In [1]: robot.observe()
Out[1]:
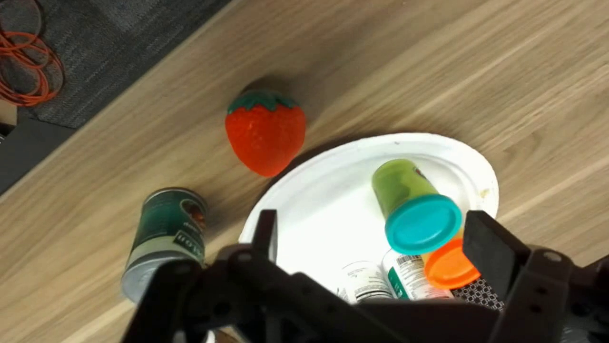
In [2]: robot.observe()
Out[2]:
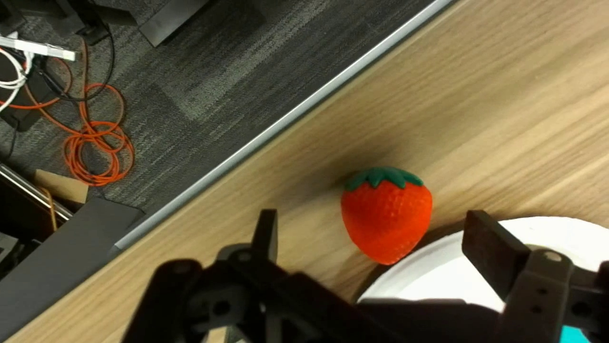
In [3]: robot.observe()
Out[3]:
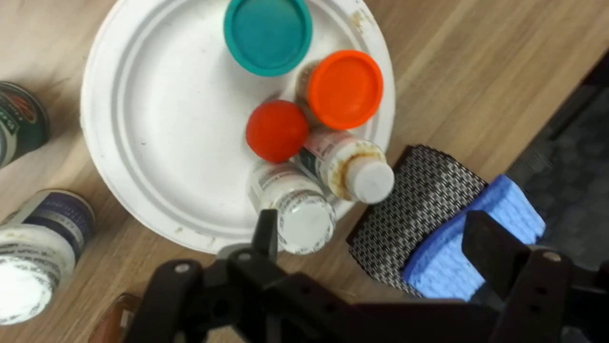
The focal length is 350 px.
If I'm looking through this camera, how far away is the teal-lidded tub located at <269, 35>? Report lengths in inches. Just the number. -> 7.8
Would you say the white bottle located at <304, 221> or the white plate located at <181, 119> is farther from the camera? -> white plate
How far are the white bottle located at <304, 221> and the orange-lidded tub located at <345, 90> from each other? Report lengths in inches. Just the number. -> 3.4
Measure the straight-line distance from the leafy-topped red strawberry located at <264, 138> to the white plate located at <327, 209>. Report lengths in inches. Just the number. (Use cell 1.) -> 4.3
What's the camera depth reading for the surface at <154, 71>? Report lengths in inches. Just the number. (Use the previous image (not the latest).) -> 46.3
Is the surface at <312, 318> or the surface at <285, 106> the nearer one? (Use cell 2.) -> surface at <312, 318>
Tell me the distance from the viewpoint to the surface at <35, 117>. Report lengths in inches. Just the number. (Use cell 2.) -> 47.0
